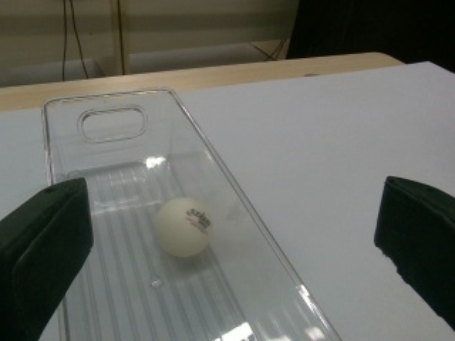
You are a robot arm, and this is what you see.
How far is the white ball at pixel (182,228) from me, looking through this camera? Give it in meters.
0.199 m

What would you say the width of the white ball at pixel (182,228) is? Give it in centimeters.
3.5 cm

